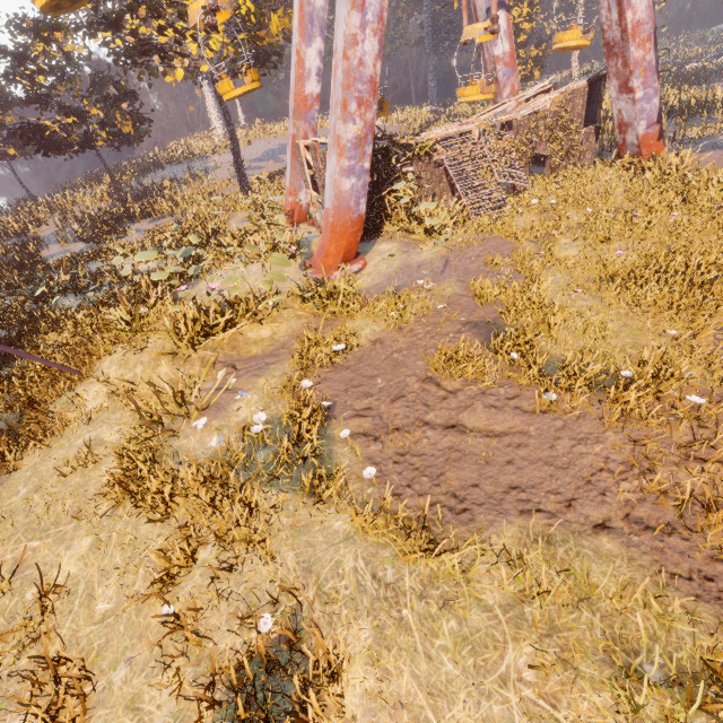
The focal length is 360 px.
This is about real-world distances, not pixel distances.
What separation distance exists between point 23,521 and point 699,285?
600 inches

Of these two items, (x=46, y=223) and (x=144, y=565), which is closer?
(x=144, y=565)

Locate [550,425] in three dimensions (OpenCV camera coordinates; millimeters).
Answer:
(3094, 1044, 5910)

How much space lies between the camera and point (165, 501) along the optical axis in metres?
5.65

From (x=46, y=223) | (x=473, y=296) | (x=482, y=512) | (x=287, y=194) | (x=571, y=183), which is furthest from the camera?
(x=46, y=223)

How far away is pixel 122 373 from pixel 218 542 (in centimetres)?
688

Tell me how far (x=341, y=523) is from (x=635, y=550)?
3526 millimetres

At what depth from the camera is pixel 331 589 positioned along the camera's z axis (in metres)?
4.14

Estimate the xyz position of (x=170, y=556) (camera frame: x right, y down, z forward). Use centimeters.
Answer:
(-256, 261, 484)

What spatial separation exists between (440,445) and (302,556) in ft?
8.96

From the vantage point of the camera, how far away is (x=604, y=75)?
53.8ft

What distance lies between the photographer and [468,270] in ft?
38.3

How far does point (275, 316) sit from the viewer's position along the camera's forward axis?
11.0 m

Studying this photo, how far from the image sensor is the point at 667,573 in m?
3.99

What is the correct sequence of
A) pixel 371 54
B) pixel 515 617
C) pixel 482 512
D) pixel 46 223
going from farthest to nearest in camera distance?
pixel 46 223
pixel 371 54
pixel 482 512
pixel 515 617

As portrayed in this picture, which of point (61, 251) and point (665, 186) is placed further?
point (61, 251)

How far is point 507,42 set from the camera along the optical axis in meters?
18.9

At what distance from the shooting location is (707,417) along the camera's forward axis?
535 centimetres

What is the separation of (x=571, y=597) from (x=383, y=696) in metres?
2.04

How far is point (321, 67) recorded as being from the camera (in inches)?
663

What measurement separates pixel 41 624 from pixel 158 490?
2.08 metres

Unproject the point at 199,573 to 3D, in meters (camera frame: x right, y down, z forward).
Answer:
(-2.14, 2.79, 4.77)
